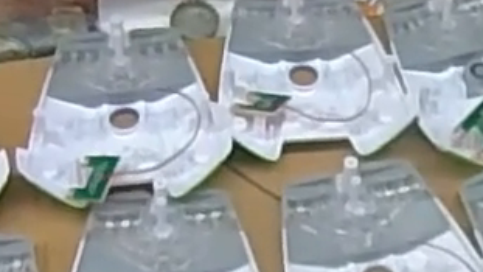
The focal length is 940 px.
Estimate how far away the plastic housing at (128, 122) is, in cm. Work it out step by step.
Edge pixels: (15, 151), (231, 151)
Physical size ≈ 11.1 cm
Size in pixels = 231 − 15 = 216 px
Distance from the camera = focal length × physical size ÷ size in pixels = 940 × 11.1 ÷ 216 = 48.3 cm
